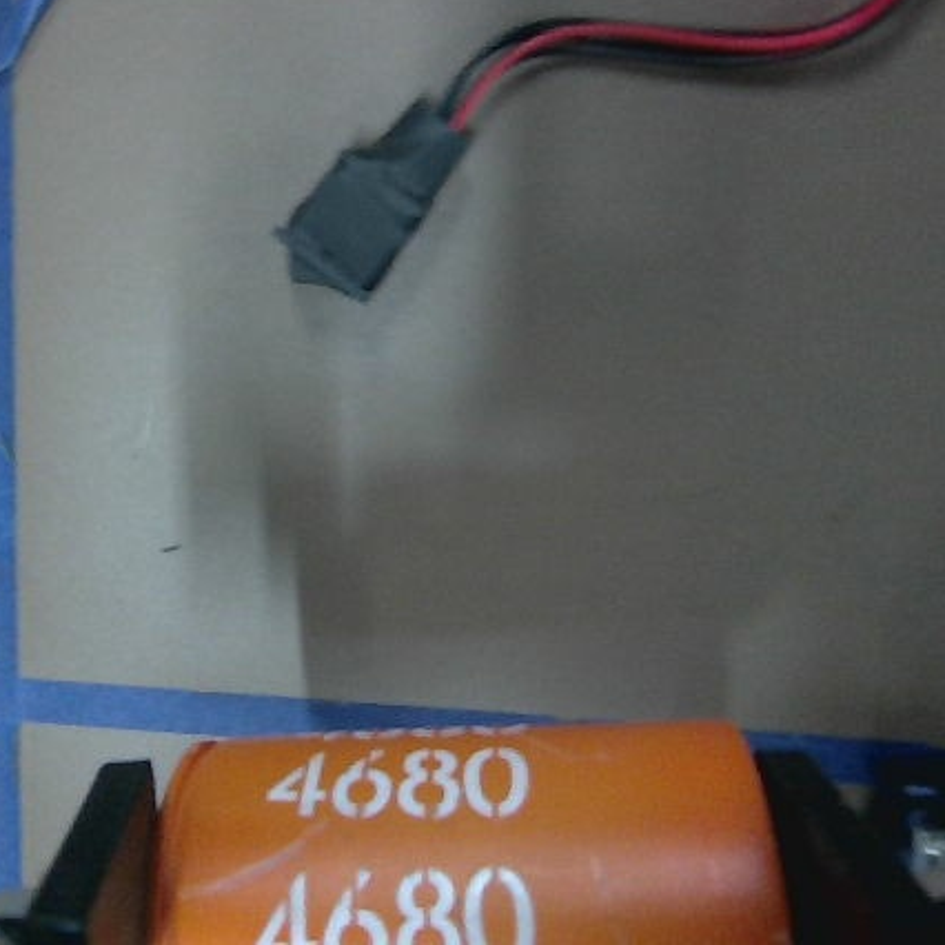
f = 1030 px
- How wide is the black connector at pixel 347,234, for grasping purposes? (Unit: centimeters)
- roughly 1.8 centimeters
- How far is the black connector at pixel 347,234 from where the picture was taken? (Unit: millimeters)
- Its depth is about 187 millimeters.
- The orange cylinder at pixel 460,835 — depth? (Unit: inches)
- The depth is 5.1 inches.
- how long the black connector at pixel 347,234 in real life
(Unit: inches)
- I make the black connector at pixel 347,234 about 1.5 inches.
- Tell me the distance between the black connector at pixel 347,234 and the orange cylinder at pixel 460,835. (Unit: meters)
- My estimate is 0.105 meters.
